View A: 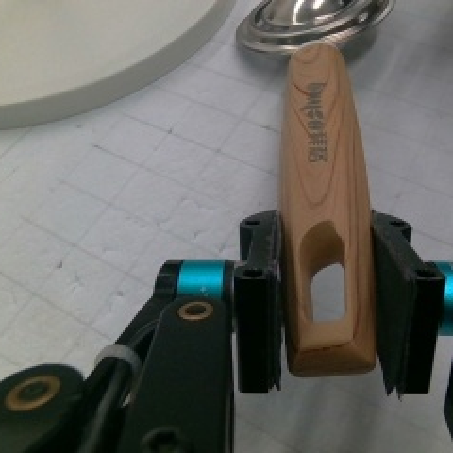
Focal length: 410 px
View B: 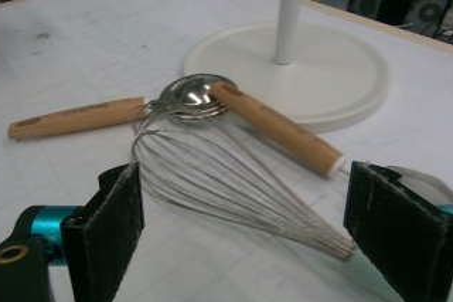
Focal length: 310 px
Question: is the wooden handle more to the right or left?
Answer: Left

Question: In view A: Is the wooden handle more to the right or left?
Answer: Right

